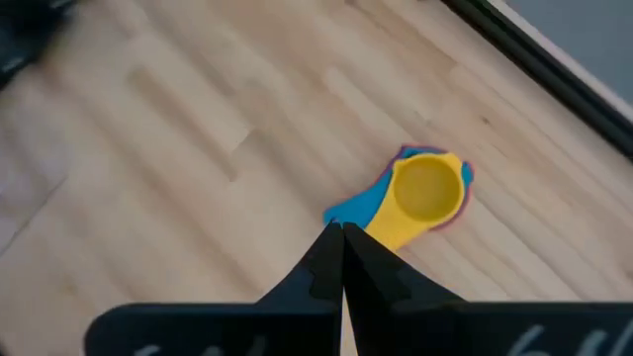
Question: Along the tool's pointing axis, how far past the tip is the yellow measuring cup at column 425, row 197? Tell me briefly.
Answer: The yellow measuring cup at column 425, row 197: 183mm.

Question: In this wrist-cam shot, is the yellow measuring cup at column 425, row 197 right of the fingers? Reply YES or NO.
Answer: YES

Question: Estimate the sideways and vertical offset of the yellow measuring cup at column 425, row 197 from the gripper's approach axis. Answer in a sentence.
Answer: Move the gripper 95mm right and 67mm down.

